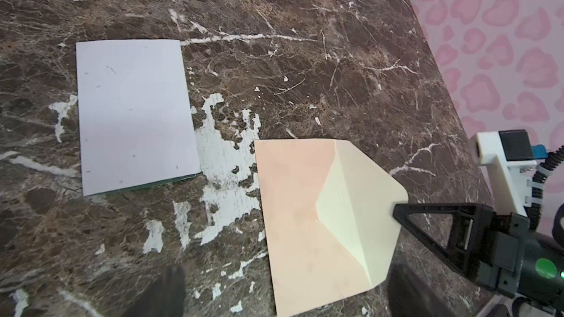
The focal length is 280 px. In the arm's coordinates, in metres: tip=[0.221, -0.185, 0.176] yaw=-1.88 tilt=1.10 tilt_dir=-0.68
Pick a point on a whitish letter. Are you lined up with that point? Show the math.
Whitish letter: at (135, 115)
Going straight down, the gripper lands at: (153, 287)
Error right in the image: about -0.042 m
Error up in the image: about 0.120 m
Image right, in the arm's axes = (cos(yaw), sin(yaw)) = (cos(-1.88), sin(-1.88)) = (-0.304, -0.953)
Image up, in the arm's axes = (-sin(yaw), cos(yaw)) = (0.953, -0.304)
Move = error right * image right + error up * image up = -0.042 * (-0.304, -0.953) + 0.120 * (0.953, -0.304) = (0.127, 0.004) m
Target = tip + move = (0.221, -0.185) + (0.127, 0.004) = (0.348, -0.181) m
Length of the move = sqrt(0.127^2 + 0.004^2) = 0.127 m
Lined up (within 0.02 m)? 0.127 >= 0.02, so no
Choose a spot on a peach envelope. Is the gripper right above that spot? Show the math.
Peach envelope: at (295, 225)
Going straight down, the gripper lands at: (153, 287)
Error right in the image: about 0.132 m
Error up in the image: about 0.055 m
Image right, in the arm's axes = (cos(yaw), sin(yaw)) = (cos(-1.88), sin(-1.88)) = (-0.304, -0.953)
Image up, in the arm's axes = (-sin(yaw), cos(yaw)) = (0.953, -0.304)
Move = error right * image right + error up * image up = 0.132 * (-0.304, -0.953) + 0.055 * (0.953, -0.304) = (0.012, -0.143) m
Target = tip + move = (0.221, -0.185) + (0.012, -0.143) = (0.233, -0.328) m
Length of the move = sqrt(0.012^2 + (-0.143)^2) = 0.144 m
Lined up (within 0.02 m)? 0.144 >= 0.02, so no
